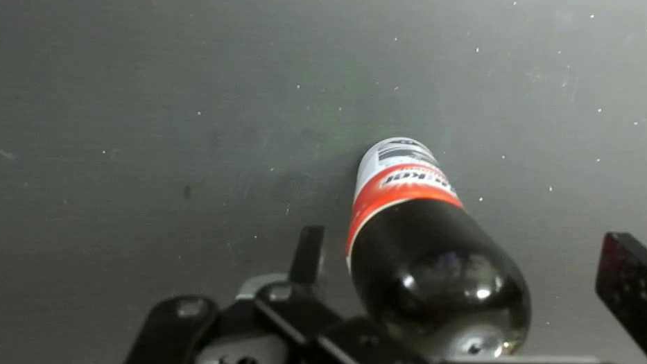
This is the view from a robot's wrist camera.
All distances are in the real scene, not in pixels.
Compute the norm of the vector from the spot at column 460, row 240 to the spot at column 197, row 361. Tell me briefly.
3.6 inches
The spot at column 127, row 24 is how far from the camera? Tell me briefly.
Depth: 12.6 inches.
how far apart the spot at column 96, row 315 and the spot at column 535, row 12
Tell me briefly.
Around 14.0 inches, point to point.
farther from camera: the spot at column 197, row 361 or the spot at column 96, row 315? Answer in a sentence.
The more distant is the spot at column 96, row 315.
